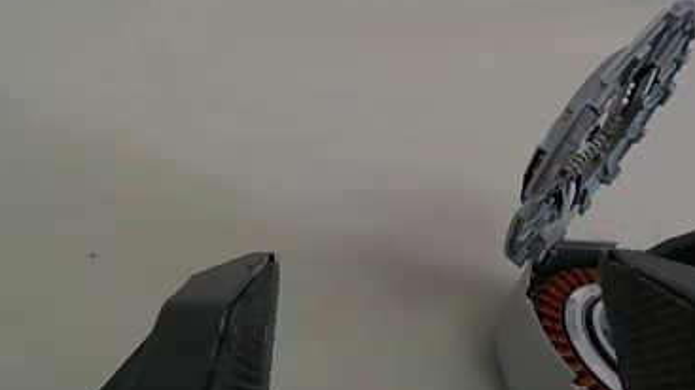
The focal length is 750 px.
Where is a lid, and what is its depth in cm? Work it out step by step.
Location: (567, 156)
Opposite edges: (511, 257), (686, 1)
Apparent size = √((686 - 511)² + (257 - 1)²) = 310 px
Actual size ≈ 8.6 cm
Distance = focal length · actual size / apparent size = 750 · 8.6 / 310 = 20.8 cm
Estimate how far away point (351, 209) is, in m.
0.28
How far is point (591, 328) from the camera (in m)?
0.23
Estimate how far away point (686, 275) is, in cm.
8.9
